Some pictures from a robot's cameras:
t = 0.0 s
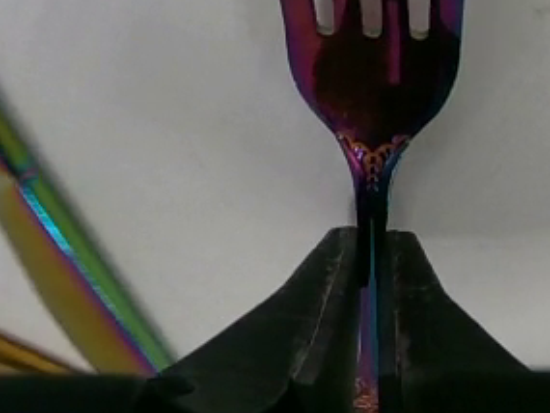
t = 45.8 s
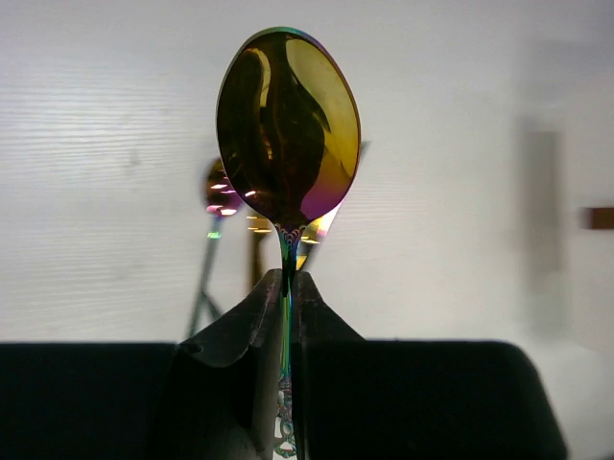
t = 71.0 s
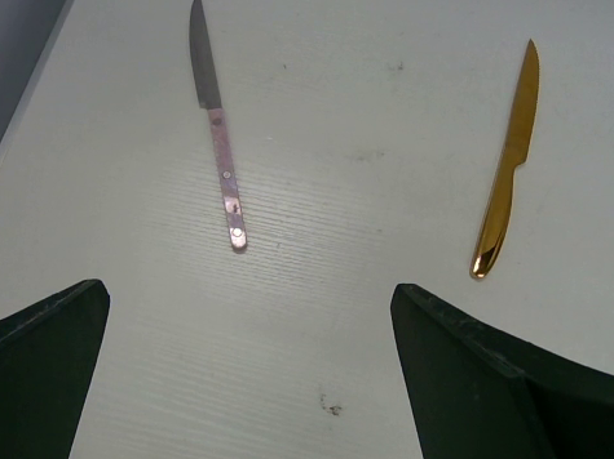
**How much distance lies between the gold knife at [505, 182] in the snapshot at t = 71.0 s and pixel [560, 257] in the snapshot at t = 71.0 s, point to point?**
about 6.6 cm

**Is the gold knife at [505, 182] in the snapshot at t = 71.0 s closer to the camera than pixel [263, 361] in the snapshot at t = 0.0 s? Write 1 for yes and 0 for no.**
0

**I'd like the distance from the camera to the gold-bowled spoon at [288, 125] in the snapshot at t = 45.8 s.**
about 11.7 cm

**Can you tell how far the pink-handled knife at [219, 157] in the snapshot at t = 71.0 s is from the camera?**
about 38.3 cm

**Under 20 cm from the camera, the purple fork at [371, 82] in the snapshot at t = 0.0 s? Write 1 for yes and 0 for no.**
1

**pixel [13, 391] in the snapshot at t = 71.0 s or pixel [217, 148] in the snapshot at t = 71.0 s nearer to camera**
pixel [13, 391] in the snapshot at t = 71.0 s

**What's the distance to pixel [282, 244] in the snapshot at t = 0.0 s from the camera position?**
about 16.2 cm

